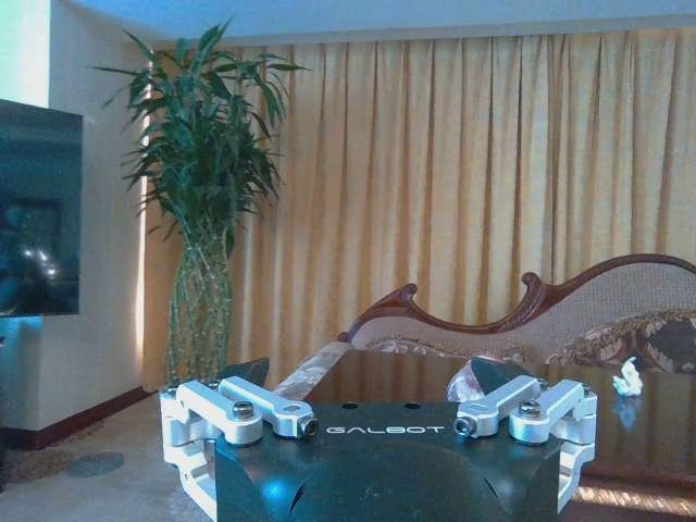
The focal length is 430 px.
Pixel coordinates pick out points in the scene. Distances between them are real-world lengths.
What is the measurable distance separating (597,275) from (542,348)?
42.8 centimetres

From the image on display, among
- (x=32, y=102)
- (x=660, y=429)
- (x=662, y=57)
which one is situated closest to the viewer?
(x=660, y=429)

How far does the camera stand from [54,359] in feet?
7.21

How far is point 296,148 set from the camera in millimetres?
2691

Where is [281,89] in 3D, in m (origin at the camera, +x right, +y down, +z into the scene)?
(-0.437, -1.114, 2.691)

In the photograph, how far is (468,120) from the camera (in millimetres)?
2531

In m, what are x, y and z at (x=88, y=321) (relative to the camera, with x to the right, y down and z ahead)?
(-1.486, 0.313, 2.411)

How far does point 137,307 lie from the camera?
110.20 inches

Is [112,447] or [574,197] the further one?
[574,197]

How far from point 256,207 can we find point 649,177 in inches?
90.64

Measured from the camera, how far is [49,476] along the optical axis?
1871 millimetres

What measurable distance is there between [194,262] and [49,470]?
1.14 m

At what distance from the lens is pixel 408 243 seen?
8.538 ft

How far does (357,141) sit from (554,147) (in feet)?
3.77

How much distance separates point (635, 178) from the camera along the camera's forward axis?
241.0cm

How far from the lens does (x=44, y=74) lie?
82.44 inches

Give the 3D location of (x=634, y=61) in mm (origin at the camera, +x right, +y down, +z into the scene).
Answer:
(1611, -1162, 2408)

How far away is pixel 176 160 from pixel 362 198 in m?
1.12

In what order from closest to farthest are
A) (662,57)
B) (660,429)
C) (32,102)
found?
(660,429)
(32,102)
(662,57)

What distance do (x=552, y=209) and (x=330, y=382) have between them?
220.8 centimetres

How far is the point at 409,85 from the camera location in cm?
257.9

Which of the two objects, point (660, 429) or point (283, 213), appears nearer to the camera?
point (660, 429)
